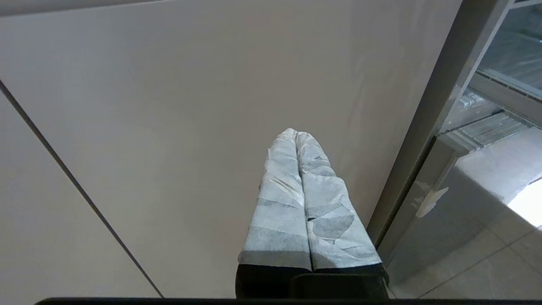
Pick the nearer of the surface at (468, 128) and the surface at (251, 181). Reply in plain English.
Out of the surface at (468, 128) and the surface at (251, 181), closest to the camera is the surface at (251, 181).
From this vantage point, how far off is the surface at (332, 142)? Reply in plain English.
The surface at (332, 142) has a depth from the camera of 39.6 cm.
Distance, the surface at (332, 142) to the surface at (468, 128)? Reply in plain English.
The surface at (468, 128) lies at a distance from the surface at (332, 142) of about 26.6 cm.
